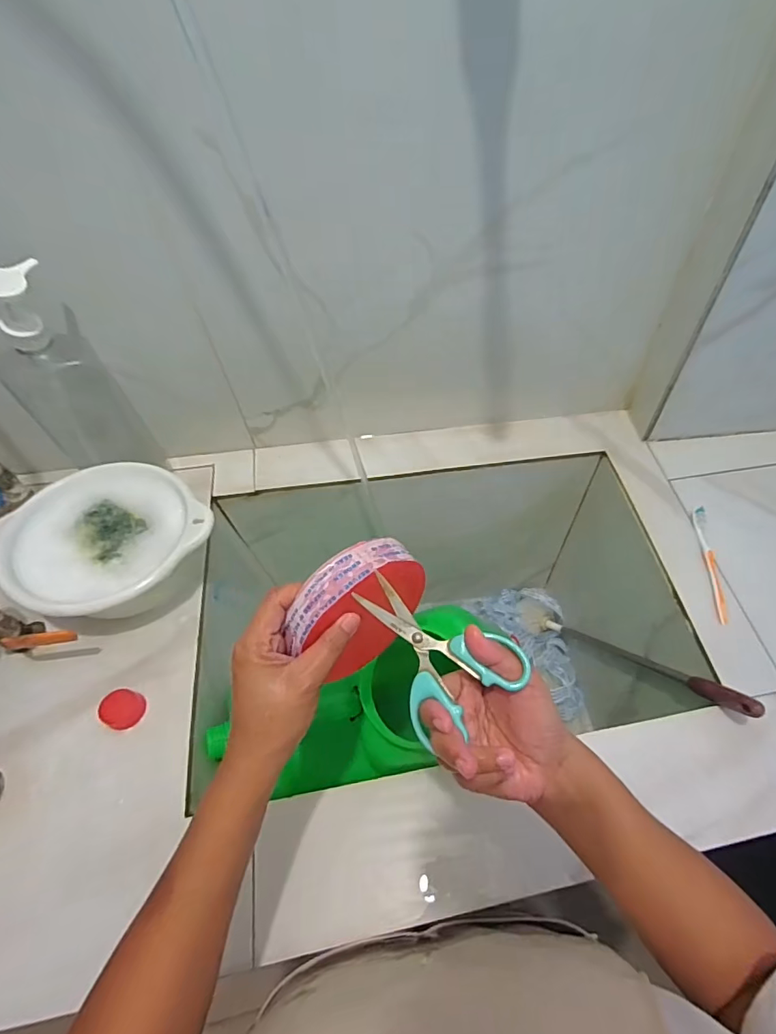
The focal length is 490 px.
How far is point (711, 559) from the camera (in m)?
0.637
